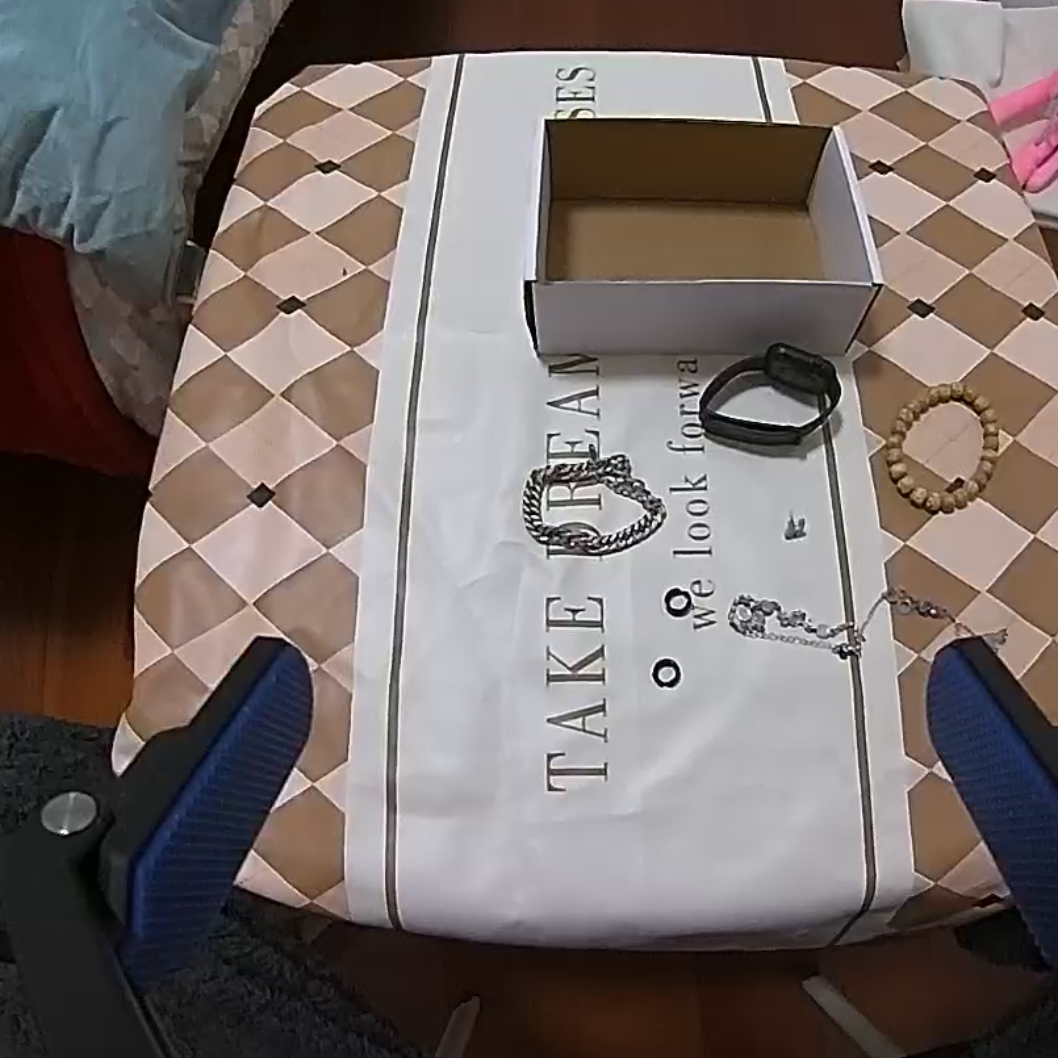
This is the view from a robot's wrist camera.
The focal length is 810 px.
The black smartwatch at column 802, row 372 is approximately 2.1 inches in width.
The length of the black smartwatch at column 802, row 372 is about 3.1 inches.
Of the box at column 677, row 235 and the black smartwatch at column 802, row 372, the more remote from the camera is the box.
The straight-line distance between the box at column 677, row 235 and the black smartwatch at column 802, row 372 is 5.0 inches.
